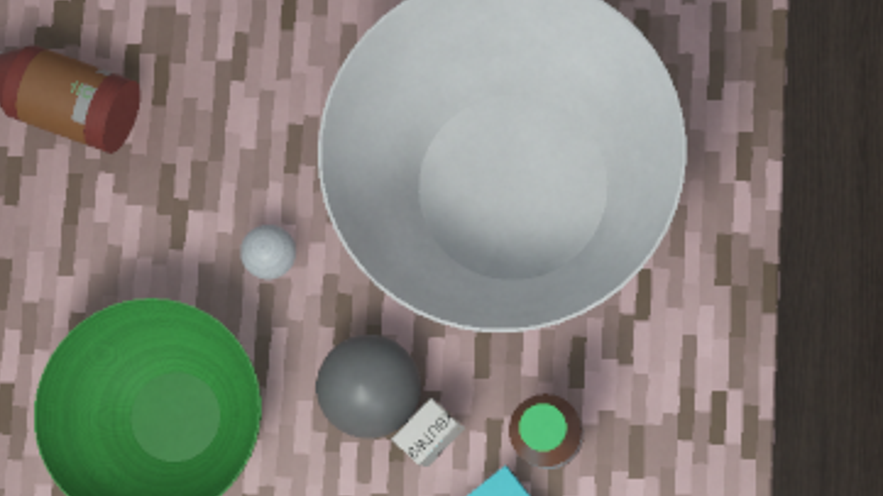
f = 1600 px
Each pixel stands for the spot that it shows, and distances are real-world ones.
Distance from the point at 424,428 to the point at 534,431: 9.8 centimeters
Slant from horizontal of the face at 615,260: 68 degrees
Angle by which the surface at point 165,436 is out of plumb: 90 degrees
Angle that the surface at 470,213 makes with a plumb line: 90 degrees
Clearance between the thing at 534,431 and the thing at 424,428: 3.7 centimeters
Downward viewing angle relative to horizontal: 79 degrees
